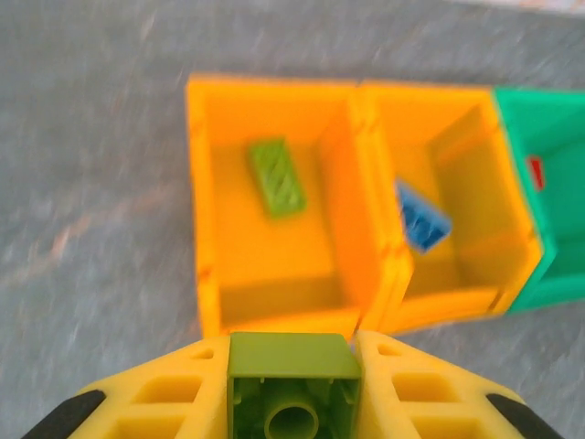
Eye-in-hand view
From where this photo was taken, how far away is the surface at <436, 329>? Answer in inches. 12.2 inches
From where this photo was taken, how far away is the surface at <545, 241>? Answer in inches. 10.4 inches
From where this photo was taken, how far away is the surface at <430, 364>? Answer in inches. 2.9 inches
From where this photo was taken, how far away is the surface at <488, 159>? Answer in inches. 11.3 inches
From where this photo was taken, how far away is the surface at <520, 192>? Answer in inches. 10.7 inches
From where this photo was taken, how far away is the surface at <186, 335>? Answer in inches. 10.2 inches
